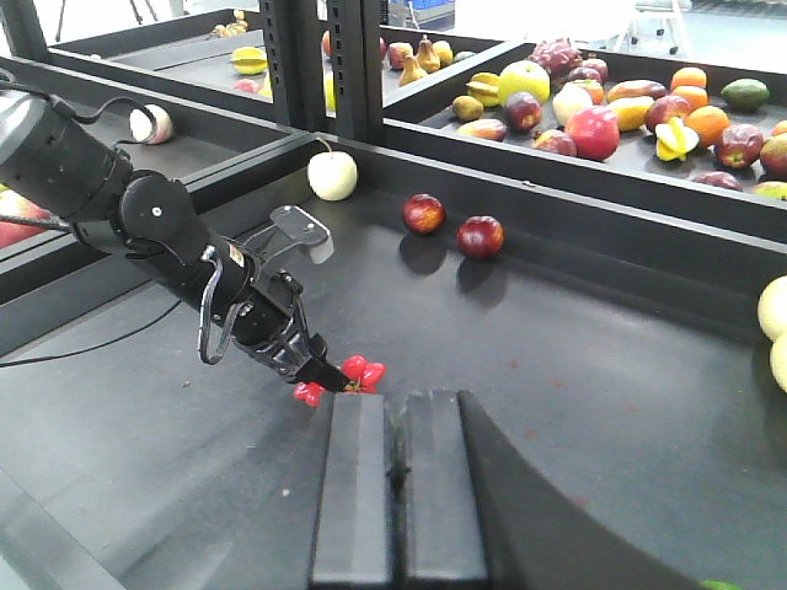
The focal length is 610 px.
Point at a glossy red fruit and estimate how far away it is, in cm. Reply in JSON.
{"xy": [480, 236], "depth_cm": 80.1}
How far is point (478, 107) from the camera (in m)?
1.272
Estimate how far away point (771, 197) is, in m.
0.821
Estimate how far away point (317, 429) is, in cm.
10.4
